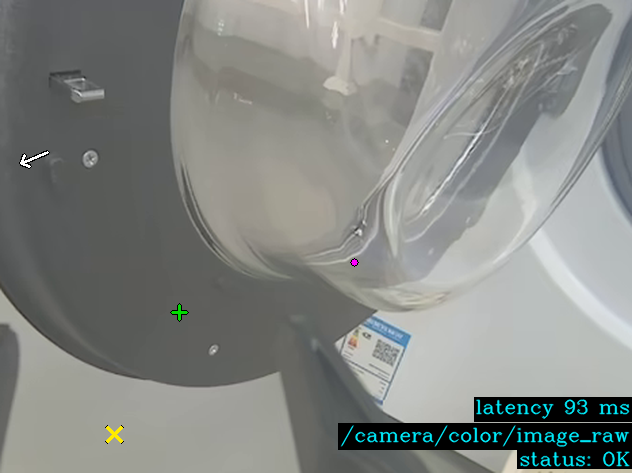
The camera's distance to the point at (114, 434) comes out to 0.652 metres.
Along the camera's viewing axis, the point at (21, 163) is 0.232 metres out.
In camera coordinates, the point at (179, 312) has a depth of 0.342 metres.
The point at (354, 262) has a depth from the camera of 0.315 metres.
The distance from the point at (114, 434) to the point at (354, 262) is 0.446 metres.
